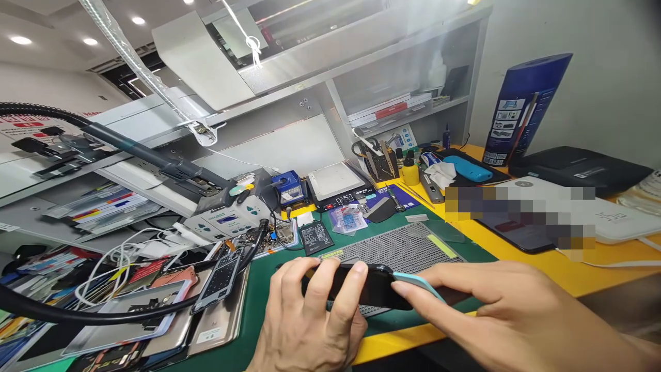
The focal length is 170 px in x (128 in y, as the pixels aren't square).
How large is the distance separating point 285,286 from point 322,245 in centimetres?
19.6

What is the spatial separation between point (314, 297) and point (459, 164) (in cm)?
43.0

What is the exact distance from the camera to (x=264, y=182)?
0.51m

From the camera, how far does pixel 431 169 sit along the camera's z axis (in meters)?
0.39

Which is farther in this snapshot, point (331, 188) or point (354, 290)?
point (331, 188)

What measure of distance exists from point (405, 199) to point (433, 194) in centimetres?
5.7

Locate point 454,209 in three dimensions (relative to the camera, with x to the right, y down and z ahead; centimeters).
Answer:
(24.9, 6.0, 32.4)

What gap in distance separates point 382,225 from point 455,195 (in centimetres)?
16.2

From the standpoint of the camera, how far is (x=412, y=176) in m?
0.40

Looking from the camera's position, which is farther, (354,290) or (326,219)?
(326,219)

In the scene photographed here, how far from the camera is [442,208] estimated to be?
333 mm

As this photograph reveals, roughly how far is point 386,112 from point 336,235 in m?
0.38

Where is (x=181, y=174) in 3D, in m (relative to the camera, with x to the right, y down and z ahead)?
(-0.325, -0.034, 0.365)

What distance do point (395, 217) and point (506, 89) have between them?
0.34 meters

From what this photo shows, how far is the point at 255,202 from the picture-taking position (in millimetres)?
395

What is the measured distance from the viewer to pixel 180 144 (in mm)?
504

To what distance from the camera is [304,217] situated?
45.2cm

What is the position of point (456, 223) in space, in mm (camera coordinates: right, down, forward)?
(230, 89, 296)

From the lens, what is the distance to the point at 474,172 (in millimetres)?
337

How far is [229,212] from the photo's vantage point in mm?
393
